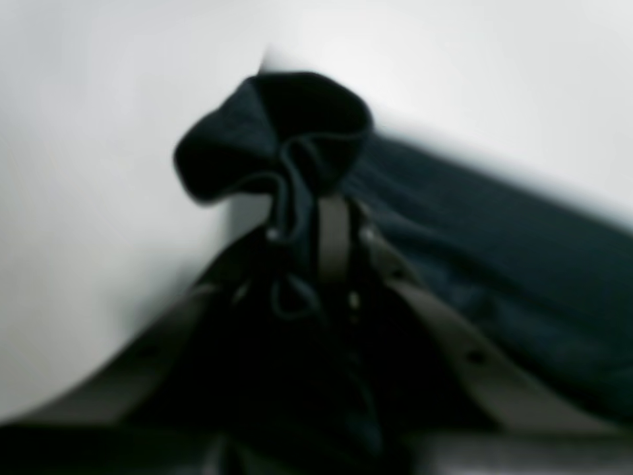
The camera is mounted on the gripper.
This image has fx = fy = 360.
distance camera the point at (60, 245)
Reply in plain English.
Maybe 14.3 cm.

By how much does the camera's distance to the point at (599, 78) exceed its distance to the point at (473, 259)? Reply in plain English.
6.1 cm, approximately.

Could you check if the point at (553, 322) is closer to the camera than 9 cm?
No.

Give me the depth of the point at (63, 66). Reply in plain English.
It's roughly 15.5 cm from the lens.

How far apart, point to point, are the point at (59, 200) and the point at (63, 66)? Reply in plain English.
Around 6.1 cm, point to point.

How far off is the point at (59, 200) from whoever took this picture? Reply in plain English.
14.6 cm.

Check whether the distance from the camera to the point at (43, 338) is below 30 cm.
Yes.

